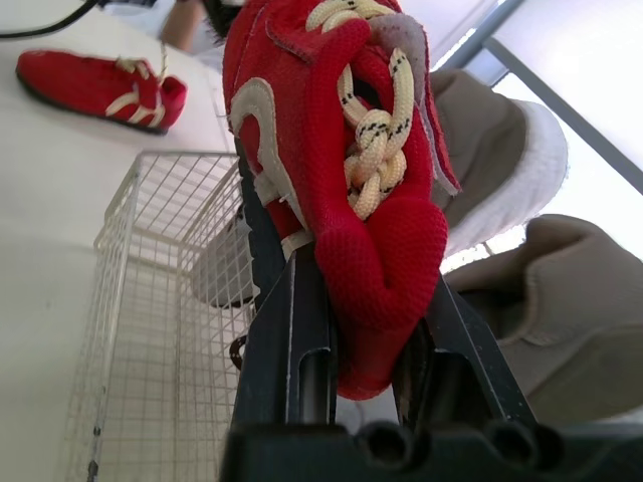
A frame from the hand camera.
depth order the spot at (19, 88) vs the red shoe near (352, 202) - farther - The spot at (19, 88).
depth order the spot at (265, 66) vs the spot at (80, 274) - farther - The spot at (80, 274).
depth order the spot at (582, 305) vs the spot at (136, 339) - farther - The spot at (136, 339).
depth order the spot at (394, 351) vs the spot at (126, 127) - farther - The spot at (126, 127).
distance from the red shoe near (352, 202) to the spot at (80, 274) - 30.6 cm.
